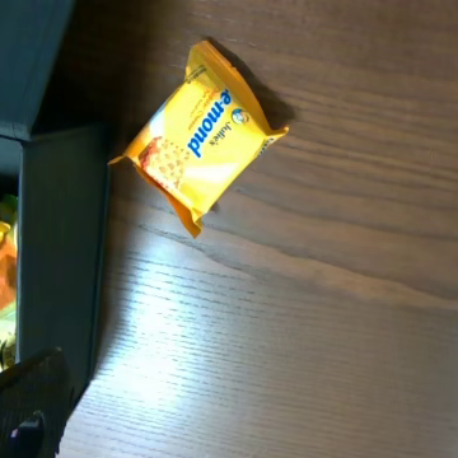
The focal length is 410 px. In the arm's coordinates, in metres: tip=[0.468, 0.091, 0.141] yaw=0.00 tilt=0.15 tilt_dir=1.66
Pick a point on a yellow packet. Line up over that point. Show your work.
Yellow packet: at (206, 134)
Spot straight below the gripper: (268, 218)
Gap right in the image ≈ -0.030 m
Gap up in the image ≈ 0.048 m
Image right, in the arm's axes = (cos(yaw), sin(yaw)) = (cos(0.00), sin(0.00)) = (1.000, 0.000)
Image up, in the arm's axes = (-sin(yaw), cos(yaw)) = (0.000, 1.000)
Move = gap right * image right + gap up * image up = -0.030 * (1.000, 0.000) + 0.048 * (0.000, 1.000) = (-0.030, 0.048) m
Goal = tip + move = (0.468, 0.091) + (-0.030, 0.048) = (0.438, 0.139) m
Distance to move = sqrt((-0.030)^2 + 0.048^2) = 0.057 m
Lined up already (within 0.02 m)? 0.057 >= 0.02, so no
